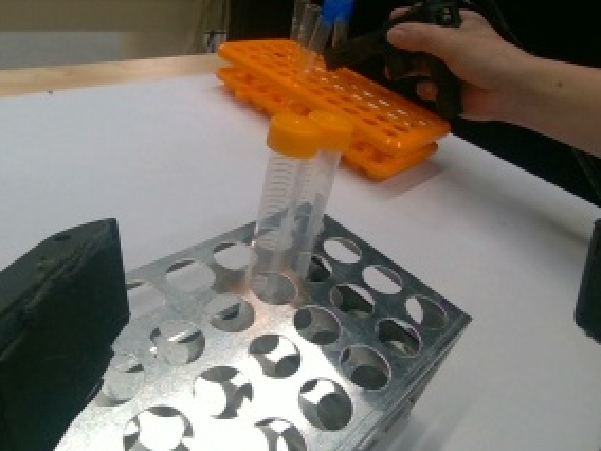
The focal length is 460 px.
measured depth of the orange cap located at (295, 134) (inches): 6.9
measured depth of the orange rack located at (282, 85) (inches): 18.0
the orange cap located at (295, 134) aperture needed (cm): 2.0
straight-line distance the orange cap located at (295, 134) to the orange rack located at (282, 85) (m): 0.300
